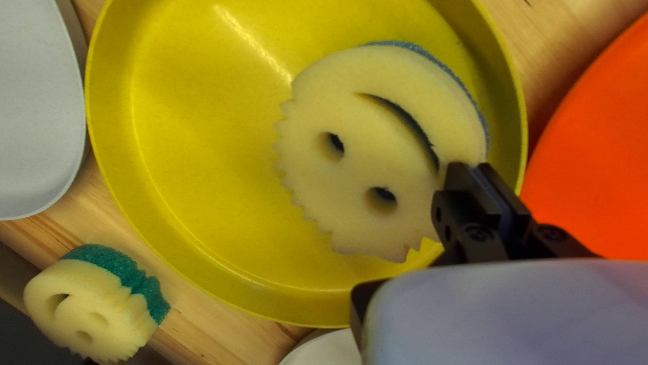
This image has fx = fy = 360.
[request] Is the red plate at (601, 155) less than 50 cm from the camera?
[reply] Yes.
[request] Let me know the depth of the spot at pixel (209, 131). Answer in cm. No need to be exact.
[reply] 23
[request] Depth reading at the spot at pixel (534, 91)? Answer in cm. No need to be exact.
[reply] 19
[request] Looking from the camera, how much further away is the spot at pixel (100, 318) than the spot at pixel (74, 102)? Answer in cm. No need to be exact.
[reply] 5
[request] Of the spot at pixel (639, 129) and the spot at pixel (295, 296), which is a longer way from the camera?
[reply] spot at pixel (295, 296)
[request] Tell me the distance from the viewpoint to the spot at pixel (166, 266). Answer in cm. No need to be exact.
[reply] 30
